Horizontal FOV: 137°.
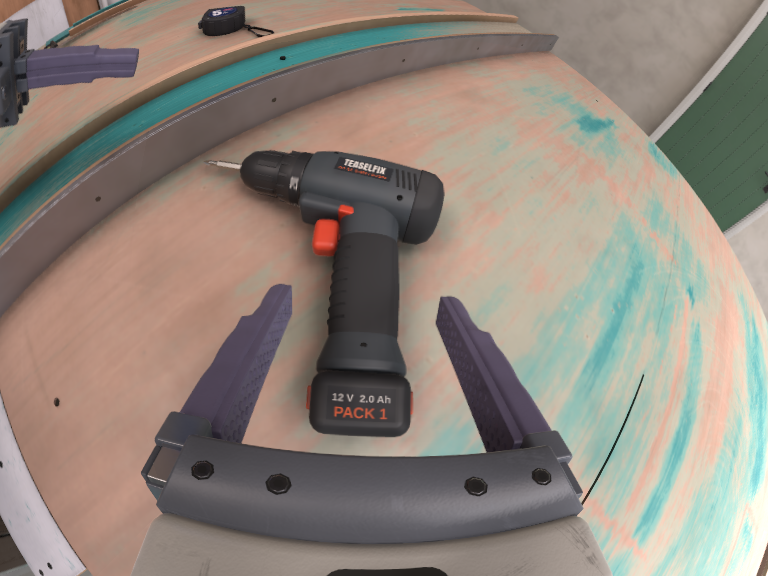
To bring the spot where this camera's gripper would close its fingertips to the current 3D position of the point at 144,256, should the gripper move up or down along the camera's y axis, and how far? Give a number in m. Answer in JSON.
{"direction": "up", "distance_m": 0.035}

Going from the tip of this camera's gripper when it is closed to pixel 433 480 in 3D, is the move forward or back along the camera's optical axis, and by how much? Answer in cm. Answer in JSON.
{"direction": "back", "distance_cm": 11.4}

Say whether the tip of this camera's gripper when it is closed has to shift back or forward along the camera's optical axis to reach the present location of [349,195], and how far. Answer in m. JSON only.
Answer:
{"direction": "forward", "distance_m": 0.054}

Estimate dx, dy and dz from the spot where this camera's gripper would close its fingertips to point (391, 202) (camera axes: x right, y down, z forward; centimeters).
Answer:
(1.5, -6.9, 5.4)

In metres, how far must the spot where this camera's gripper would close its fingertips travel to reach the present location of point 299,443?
0.108

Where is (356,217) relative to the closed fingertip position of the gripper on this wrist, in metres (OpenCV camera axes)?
(-0.009, -0.058, 0.051)

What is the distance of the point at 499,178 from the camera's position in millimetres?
334

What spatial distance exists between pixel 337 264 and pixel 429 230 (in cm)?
7.4

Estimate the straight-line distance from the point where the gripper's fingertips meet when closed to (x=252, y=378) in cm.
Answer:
8.2

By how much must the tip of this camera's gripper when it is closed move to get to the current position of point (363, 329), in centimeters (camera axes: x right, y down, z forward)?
(-0.2, 1.5, 1.8)

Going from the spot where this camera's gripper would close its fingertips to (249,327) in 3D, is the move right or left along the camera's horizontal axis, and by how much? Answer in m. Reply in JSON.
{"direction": "left", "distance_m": 0.042}

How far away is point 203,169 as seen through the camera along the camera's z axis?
261 millimetres

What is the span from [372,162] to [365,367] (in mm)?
149

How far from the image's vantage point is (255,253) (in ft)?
0.785

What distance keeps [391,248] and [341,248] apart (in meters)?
0.033

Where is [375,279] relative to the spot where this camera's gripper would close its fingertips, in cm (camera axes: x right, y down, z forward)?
(0.4, -1.4, 3.1)

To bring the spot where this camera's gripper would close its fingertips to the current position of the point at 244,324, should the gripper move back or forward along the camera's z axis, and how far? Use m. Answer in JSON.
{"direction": "back", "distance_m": 0.050}

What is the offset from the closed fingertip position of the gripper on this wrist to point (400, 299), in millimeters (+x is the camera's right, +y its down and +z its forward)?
(22, 0, 81)

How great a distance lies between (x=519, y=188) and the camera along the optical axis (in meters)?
0.335

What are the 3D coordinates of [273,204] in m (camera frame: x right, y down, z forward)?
(-0.095, -0.072, 0.260)
